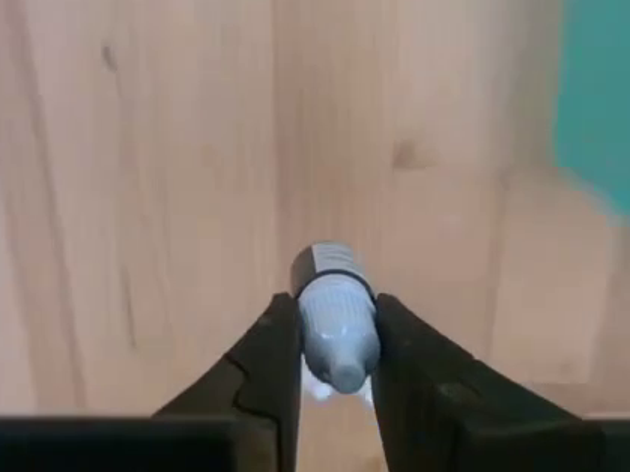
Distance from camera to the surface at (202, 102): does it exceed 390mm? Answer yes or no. no
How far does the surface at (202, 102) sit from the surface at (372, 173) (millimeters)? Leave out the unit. 70
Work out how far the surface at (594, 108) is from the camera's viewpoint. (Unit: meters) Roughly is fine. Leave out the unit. 0.19
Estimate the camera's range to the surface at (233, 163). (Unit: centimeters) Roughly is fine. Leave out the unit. 19
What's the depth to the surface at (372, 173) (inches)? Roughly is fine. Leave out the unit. 8
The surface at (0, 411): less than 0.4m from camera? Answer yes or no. yes
